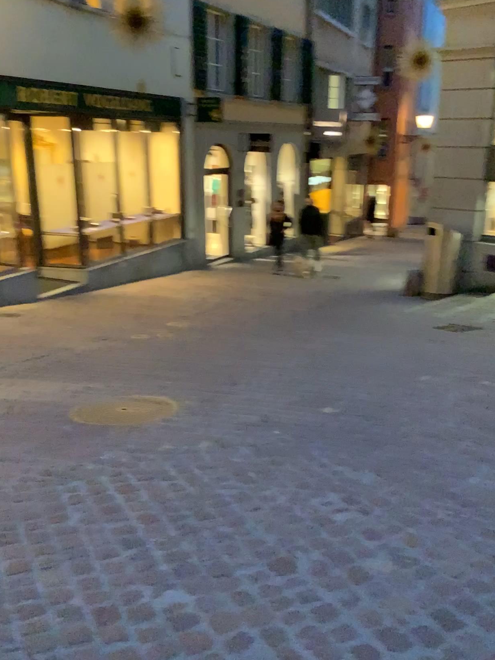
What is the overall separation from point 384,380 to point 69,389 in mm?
2287

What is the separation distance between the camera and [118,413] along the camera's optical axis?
4.03 meters

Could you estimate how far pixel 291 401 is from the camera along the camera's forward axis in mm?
4186

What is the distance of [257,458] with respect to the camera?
3264 millimetres

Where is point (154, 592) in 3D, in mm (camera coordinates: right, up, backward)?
(-310, -878, -2146)

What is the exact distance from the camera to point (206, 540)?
8.12 ft

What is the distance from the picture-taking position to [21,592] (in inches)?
84.5

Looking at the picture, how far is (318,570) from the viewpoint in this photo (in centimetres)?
226

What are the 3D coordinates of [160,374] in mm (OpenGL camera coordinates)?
(-668, -342, -4955)

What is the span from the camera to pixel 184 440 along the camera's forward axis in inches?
139

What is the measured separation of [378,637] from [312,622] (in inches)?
8.1

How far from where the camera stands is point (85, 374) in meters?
5.02

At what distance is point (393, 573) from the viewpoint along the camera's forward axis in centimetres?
224

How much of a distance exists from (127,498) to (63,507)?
0.27 meters

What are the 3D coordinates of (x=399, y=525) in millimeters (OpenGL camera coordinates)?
(620, -797, -2590)
